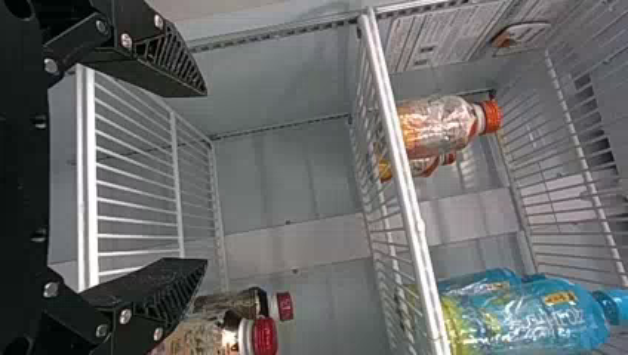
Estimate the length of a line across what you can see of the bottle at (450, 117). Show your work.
True size ~ 5.7 cm
Edges: (447, 97), (455, 150)
Size in pixels = sqrt((455 - 447)**2 + (150 - 97)**2) = 54 px
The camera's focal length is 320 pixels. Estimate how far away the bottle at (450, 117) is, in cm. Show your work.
Depth = focal length * true size / size in pixels = 320 * 5.7 / 54 = 33.8 cm
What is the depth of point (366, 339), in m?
0.579
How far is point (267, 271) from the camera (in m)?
0.595
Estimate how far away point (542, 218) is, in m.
0.563
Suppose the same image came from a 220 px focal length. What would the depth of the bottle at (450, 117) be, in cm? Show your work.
Depth = focal length * true size / size in pixels = 220 * 5.7 / 54 = 23.2 cm
